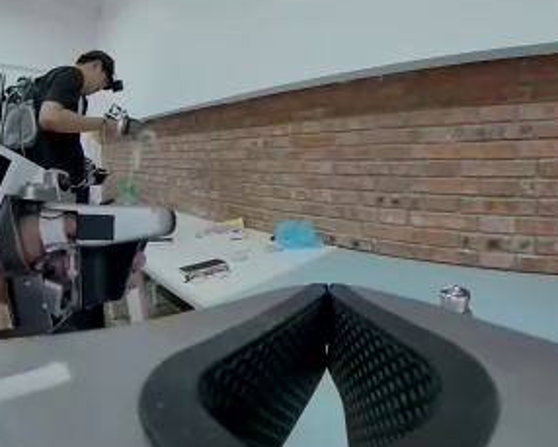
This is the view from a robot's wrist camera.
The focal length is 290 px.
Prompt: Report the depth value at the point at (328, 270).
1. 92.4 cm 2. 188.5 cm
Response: 1

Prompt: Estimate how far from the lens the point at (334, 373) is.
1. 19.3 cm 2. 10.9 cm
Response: 2

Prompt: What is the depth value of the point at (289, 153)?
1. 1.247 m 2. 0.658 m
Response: 1

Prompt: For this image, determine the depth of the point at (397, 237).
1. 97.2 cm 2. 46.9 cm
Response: 1

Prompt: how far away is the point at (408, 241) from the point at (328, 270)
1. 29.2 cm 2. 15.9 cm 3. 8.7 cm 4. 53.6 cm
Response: 1

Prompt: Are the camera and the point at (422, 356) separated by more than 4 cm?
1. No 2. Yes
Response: 2

